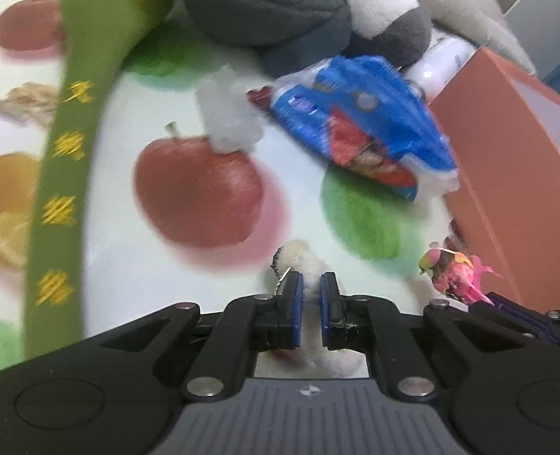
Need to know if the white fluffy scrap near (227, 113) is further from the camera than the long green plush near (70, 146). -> Yes
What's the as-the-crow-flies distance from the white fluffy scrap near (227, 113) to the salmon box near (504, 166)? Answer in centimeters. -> 23
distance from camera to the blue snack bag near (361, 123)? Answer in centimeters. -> 26
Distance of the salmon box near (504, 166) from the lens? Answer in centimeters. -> 25
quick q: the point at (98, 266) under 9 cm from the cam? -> No
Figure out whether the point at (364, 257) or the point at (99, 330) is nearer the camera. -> point at (99, 330)
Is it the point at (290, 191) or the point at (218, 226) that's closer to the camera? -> point at (218, 226)
